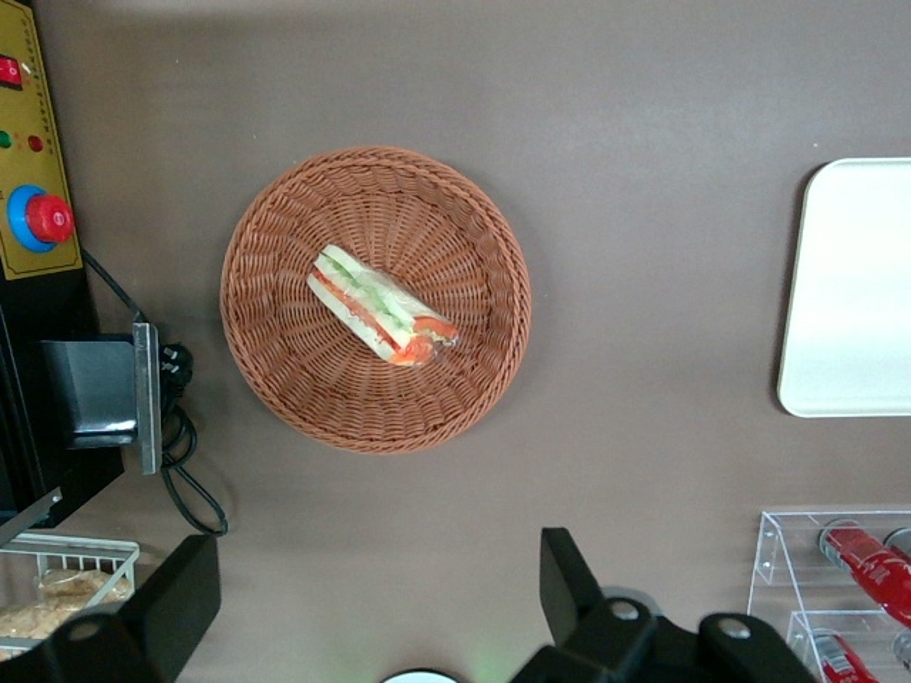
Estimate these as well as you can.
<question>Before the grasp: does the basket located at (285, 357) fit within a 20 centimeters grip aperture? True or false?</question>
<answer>false</answer>
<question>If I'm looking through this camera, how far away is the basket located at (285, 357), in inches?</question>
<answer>22.4 inches</answer>
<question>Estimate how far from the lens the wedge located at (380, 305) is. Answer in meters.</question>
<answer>0.474 meters</answer>
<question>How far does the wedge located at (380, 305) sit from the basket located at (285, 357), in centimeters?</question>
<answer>15.4 centimeters</answer>
